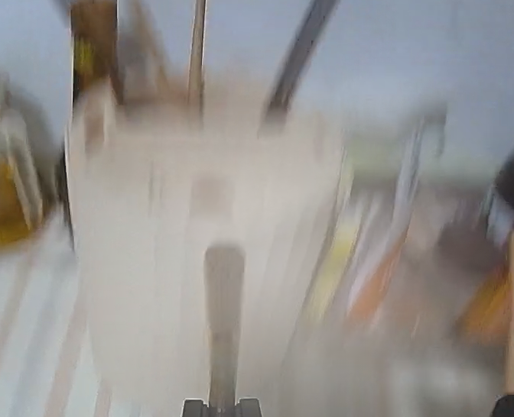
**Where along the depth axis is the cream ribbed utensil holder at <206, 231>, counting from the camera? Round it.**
The distance between the lens and the cream ribbed utensil holder at <206, 231> is 0.19 m.

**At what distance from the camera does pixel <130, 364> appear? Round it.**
The distance from the camera to pixel <130, 364> is 0.27 m.

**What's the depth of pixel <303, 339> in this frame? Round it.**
From where the picture was taken, pixel <303, 339> is about 0.37 m away.

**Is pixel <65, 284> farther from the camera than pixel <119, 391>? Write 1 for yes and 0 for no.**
1

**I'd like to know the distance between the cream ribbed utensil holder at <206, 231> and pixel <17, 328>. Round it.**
Pixel <17, 328> lies at a distance from the cream ribbed utensil holder at <206, 231> of about 0.24 m.

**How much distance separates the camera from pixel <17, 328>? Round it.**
Pixel <17, 328> appears at a camera distance of 0.33 m.

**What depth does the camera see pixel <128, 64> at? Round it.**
Pixel <128, 64> lies at roughly 0.36 m from the camera.

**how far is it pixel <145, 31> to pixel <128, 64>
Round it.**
The actual distance between pixel <145, 31> and pixel <128, 64> is close to 0.03 m.

